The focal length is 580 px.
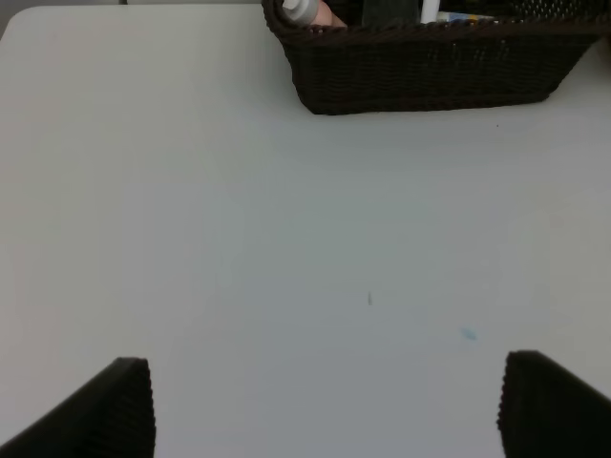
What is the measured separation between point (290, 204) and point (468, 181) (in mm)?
151

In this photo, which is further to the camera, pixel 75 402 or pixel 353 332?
pixel 353 332

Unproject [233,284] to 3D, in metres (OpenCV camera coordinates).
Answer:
(-0.058, 0.039, 0.432)

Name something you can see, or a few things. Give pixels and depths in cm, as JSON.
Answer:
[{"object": "dark basket", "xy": [430, 72], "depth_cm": 46.6}]

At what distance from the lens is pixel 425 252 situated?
0.450m

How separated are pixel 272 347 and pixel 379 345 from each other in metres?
0.074

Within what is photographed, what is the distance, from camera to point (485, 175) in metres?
0.495

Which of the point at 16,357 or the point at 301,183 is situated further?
the point at 301,183

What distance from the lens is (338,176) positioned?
0.496 m

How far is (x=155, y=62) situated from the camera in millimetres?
586

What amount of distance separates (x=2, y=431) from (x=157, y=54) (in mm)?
384

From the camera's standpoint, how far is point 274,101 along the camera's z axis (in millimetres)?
552

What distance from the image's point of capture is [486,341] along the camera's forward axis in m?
0.406

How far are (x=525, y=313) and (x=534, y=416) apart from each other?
0.332 metres

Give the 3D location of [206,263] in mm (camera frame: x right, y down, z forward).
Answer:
(-79, 24, 442)

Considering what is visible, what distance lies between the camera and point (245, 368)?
1.285ft

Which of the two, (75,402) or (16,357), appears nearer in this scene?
(75,402)

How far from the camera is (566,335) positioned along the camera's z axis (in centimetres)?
40.7
